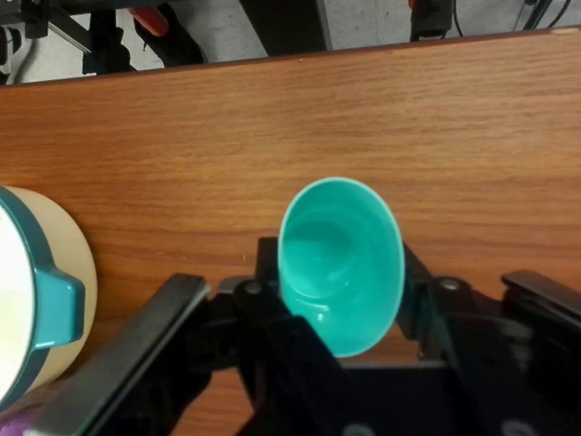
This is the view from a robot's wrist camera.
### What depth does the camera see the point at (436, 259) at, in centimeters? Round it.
approx. 22 cm

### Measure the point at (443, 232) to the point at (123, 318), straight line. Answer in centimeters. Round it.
approx. 18 cm

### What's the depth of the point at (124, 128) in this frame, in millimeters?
approx. 252 mm

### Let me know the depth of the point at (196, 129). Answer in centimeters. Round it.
approx. 24 cm

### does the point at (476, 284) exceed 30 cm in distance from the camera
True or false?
false

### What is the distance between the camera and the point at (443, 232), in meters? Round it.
approx. 0.22 m

